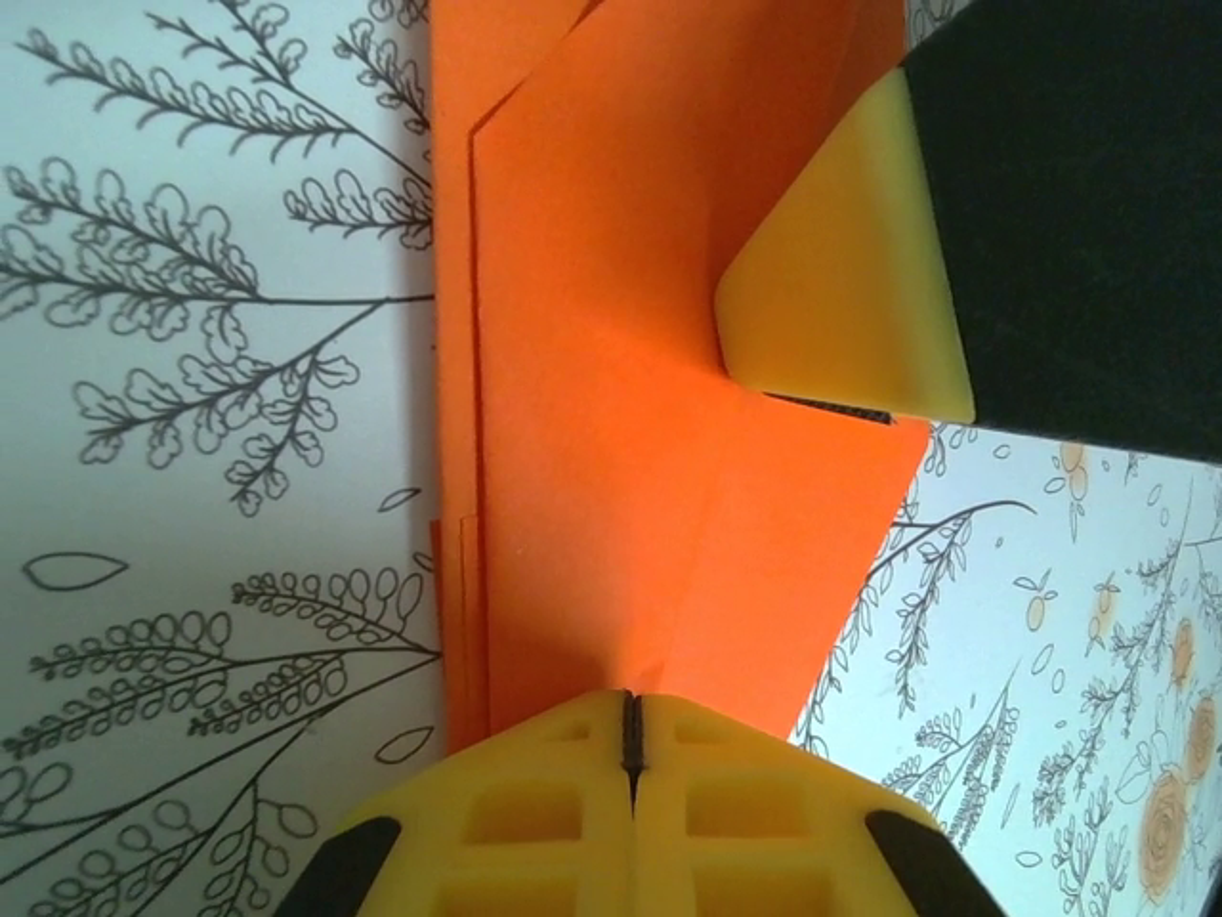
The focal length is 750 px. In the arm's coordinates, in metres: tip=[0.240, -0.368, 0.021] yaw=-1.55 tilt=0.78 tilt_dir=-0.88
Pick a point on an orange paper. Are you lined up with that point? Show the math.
Orange paper: pixel (659, 526)
Going straight down, the gripper lands at: (603, 719)
Gap right in the image ≈ 0.008 m
Gap up in the image ≈ 0.026 m
Image right, in the arm's axes = (cos(yaw), sin(yaw)) = (cos(-1.55), sin(-1.55)) = (0.021, -1.000)
Image up, in the arm's axes = (-sin(yaw), cos(yaw)) = (1.000, 0.021)
Move = gap right × image right + gap up × image up = 0.008 × (0.021, -1.000) + 0.026 × (1.000, 0.021) = (0.026, -0.007) m
Goal = tip + move = (0.240, -0.368) + (0.026, -0.007) = (0.266, -0.375) m
Distance to move = √(0.026² + (-0.007)²) = 0.027 m
Lined up (within 0.02 m)? 0.027 ≥ 0.02, so no
